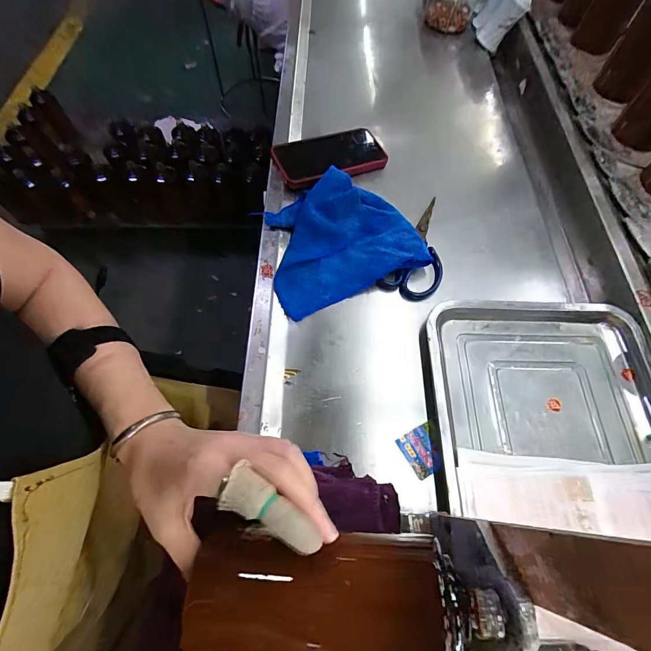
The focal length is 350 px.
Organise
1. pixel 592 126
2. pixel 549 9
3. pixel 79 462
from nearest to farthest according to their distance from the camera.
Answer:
1. pixel 79 462
2. pixel 592 126
3. pixel 549 9

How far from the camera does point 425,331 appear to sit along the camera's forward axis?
1.332ft

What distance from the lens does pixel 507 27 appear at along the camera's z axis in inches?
29.18

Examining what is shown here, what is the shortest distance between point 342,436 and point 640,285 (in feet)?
1.371

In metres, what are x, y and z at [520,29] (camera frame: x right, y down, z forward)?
(0.408, -0.619, 0.724)

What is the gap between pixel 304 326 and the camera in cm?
41.5

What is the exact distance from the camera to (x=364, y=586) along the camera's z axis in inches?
8.58

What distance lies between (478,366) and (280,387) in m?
0.225

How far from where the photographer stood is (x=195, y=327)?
48.54 inches

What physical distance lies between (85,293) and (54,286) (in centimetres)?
2.9

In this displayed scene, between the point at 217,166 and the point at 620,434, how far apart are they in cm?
111.9

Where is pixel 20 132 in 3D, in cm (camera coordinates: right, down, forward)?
(-100.6, -63.9, 117.4)

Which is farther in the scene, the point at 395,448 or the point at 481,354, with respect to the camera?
the point at 481,354

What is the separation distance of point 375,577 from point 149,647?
30.1cm

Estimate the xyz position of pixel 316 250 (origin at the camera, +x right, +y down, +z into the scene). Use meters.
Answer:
(-0.011, -0.096, 0.444)

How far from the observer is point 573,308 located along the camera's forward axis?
42.6cm

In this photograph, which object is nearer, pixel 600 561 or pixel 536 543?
pixel 600 561

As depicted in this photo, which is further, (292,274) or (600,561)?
(292,274)

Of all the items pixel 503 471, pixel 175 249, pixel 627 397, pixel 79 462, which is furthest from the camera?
pixel 175 249

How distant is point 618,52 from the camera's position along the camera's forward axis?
61.4cm

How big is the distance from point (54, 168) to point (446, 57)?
3.909 ft

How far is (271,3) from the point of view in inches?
41.00

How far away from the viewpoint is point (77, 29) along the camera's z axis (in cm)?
175.5
